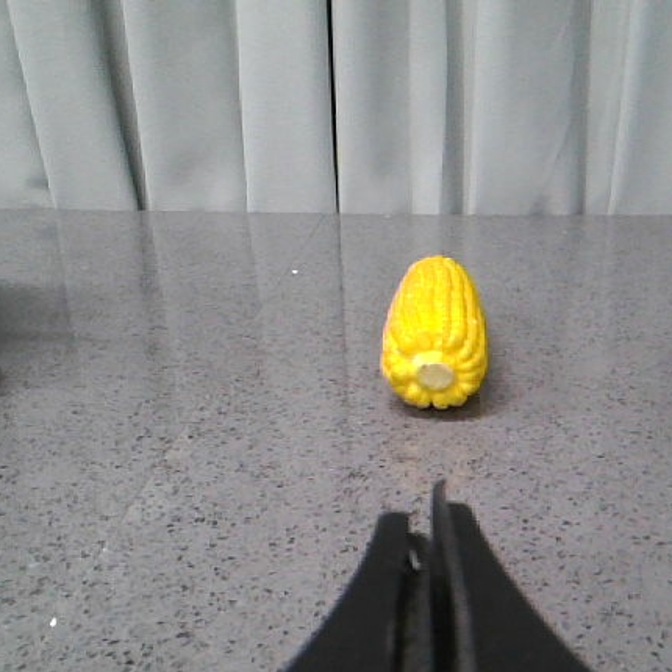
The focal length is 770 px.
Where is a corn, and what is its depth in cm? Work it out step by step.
Pixel: (436, 324)
Endpoints: (383, 332), (485, 332)
Size in pixels = 485 - 383 = 102 px
True size: about 4.9 cm
Distance from the camera = focal length * true size / size in pixels = 770 * 4.9 / 102 = 37.0 cm
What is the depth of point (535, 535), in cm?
28.0
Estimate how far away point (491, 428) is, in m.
0.35
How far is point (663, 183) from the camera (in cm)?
74.7
